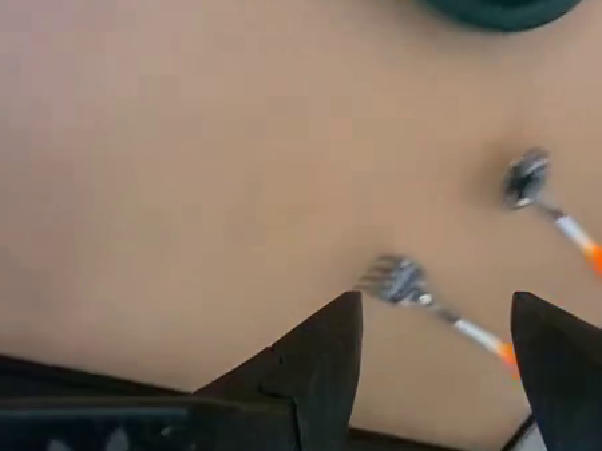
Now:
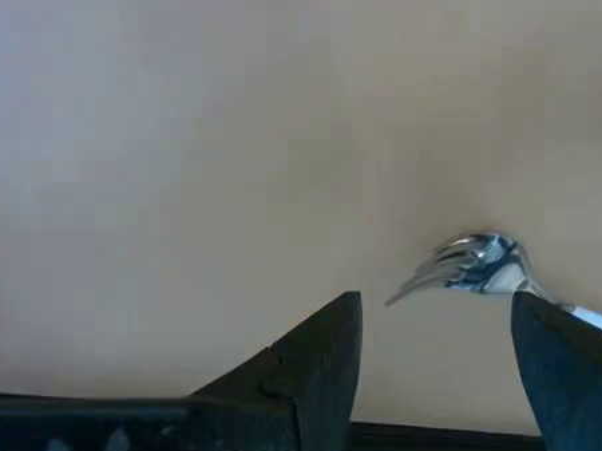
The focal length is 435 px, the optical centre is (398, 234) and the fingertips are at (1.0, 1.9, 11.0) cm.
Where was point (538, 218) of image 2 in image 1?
[427, 250]
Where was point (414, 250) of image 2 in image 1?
[350, 266]
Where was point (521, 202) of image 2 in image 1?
[418, 238]
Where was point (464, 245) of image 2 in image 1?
[387, 264]
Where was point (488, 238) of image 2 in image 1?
[400, 260]
